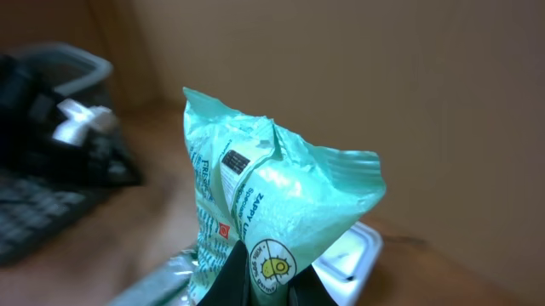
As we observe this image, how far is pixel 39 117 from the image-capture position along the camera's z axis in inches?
13.25

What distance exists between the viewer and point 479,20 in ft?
0.967

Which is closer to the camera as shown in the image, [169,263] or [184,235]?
[169,263]

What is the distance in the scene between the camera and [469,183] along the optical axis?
0.396 metres

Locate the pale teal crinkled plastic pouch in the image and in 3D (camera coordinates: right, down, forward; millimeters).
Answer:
[272,204], at (1, 15, 78)

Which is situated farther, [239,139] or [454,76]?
[454,76]

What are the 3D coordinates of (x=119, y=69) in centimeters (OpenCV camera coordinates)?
(-48.2, -26.7, 88.0)

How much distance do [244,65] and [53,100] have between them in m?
0.366

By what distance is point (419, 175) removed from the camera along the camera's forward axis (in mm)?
449

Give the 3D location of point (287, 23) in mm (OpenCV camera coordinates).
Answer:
(30, -222, 472)

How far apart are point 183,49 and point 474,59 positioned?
2.193 ft

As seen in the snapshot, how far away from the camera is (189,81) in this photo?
0.824 m

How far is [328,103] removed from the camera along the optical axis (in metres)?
0.503

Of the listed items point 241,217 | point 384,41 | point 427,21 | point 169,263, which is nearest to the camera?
point 241,217

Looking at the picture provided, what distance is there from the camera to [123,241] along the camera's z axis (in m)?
0.564

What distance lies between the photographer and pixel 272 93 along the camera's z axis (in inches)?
23.46

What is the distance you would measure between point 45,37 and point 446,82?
93.2cm

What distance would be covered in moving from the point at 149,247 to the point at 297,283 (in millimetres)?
570
